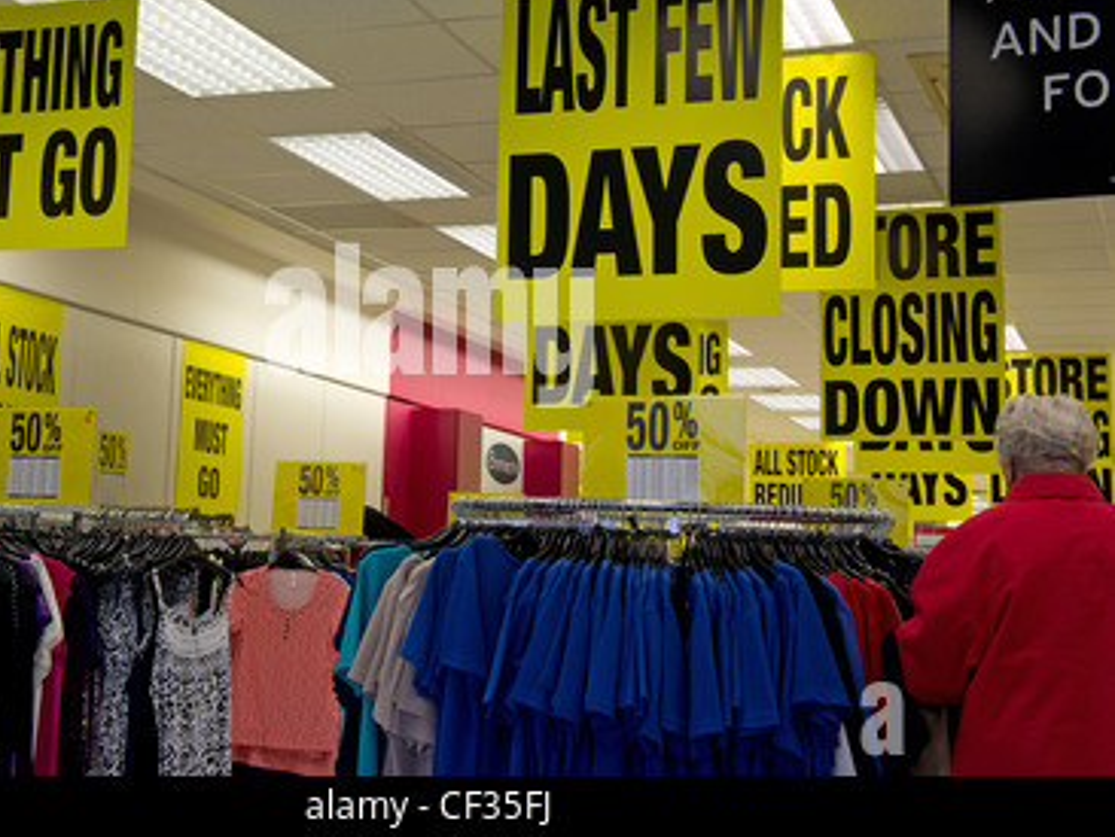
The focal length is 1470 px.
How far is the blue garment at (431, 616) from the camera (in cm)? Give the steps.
Edges: (445, 549), (421, 696)
Physical size ≈ 32.5 cm
Apparent size = sqrt((445 - 421)^2 + (696 - 549)^2) = 149 px
Depth = focal length * physical size / apparent size = 1470 * 32.5 / 149 = 320.6 cm
